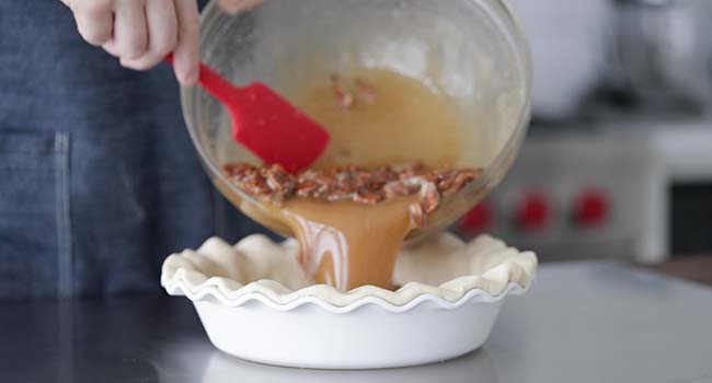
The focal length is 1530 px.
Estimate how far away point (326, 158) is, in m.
1.19
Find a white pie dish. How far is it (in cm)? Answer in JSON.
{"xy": [355, 320], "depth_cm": 99.7}
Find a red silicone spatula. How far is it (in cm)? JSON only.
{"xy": [267, 123], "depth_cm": 115.7}
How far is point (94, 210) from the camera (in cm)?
133.6
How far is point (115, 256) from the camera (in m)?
1.35
